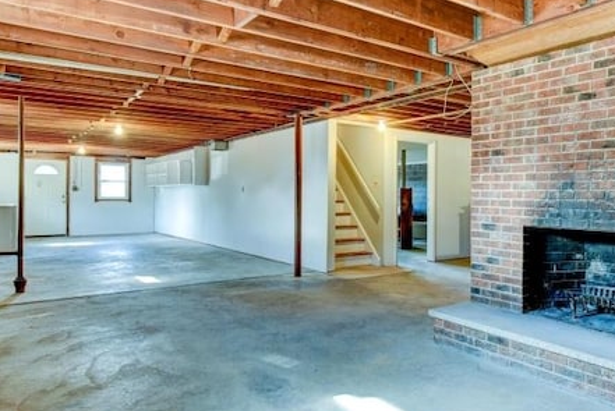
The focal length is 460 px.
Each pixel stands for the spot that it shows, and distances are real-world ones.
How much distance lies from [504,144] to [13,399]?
3.83 meters

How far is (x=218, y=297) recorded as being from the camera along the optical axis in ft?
18.6

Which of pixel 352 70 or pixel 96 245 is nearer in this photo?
pixel 352 70

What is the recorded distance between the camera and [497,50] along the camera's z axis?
3.49m

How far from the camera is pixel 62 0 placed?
3096 mm

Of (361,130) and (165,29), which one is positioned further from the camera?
(361,130)

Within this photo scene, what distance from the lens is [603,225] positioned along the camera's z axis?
2.92 metres

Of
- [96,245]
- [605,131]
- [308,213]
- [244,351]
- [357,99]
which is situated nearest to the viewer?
[605,131]

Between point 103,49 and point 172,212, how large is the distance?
33.1 ft

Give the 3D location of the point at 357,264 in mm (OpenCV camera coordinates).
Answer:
(891, 1014, 7876)

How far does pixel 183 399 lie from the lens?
9.52 feet

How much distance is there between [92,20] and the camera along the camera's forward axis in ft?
10.7

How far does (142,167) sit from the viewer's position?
578 inches

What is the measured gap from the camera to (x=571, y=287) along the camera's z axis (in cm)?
361

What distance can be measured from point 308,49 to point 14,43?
2.45m

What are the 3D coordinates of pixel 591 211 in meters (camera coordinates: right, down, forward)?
(1.98, 0.04, 2.98)

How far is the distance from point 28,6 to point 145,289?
3997mm

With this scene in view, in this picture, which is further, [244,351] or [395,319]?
[395,319]

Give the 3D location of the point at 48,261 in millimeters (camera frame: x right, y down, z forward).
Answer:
(-4652, 1001, 8844)

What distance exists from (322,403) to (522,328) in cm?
150

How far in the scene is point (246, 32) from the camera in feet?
11.9

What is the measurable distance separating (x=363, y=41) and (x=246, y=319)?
2875mm

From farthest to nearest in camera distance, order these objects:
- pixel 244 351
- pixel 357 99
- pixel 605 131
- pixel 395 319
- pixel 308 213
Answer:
pixel 308 213, pixel 357 99, pixel 395 319, pixel 244 351, pixel 605 131
